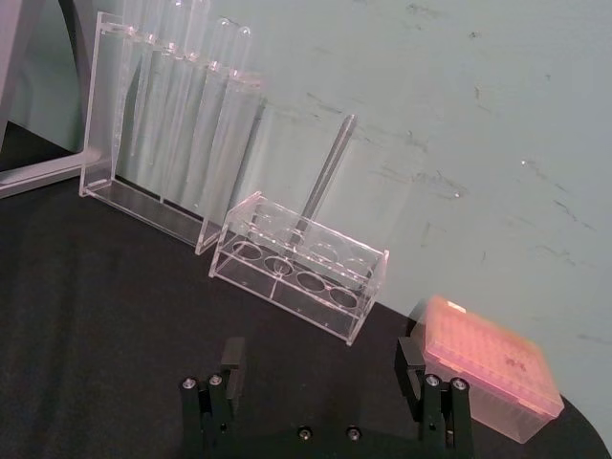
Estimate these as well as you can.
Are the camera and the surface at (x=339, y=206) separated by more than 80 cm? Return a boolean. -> False
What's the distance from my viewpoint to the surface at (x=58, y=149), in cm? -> The surface at (x=58, y=149) sits about 48.5 cm away.
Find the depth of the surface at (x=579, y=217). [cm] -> Somewhere near 34.3 cm.
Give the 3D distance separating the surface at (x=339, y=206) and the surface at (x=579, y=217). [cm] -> They're about 22.5 cm apart.
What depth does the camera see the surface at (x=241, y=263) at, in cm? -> The surface at (x=241, y=263) sits about 39.6 cm away.
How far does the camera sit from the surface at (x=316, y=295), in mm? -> About 396 mm from the camera.
